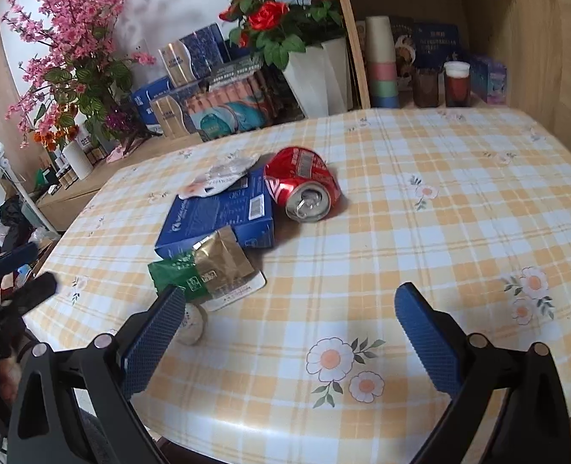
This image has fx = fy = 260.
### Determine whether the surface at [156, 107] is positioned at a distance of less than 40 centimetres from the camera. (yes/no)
No

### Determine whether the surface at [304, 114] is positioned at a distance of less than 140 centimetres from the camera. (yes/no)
Yes

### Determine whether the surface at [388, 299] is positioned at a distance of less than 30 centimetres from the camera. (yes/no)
Yes

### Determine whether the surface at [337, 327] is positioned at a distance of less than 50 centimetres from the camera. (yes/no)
Yes

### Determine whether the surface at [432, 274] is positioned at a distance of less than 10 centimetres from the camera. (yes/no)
No

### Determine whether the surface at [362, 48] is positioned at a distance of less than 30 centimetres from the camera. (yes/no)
No

